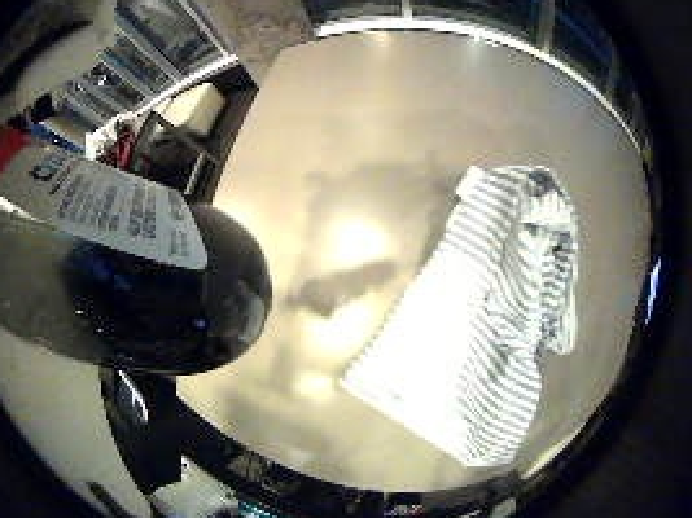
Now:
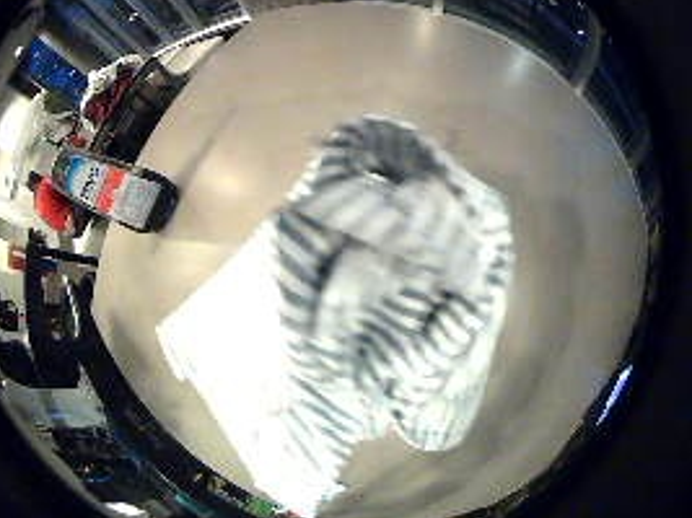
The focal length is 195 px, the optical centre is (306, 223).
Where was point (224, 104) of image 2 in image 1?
[318, 146]
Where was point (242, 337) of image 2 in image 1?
[444, 344]
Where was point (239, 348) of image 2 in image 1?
[443, 354]
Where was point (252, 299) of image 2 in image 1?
[446, 309]
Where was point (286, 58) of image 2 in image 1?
[358, 96]
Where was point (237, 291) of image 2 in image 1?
[429, 309]
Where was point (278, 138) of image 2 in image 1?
[404, 174]
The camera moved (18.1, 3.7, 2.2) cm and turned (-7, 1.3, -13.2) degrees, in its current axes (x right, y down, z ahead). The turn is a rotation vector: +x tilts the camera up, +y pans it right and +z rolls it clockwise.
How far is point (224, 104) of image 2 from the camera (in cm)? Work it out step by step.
Match in image 1: (318, 146)
Lens distortion: too large to triangulate
Depth: about 27.6 cm
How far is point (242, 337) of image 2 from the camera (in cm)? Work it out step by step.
Match in image 1: (444, 344)
Lens distortion: too large to triangulate
Depth: about 16.7 cm
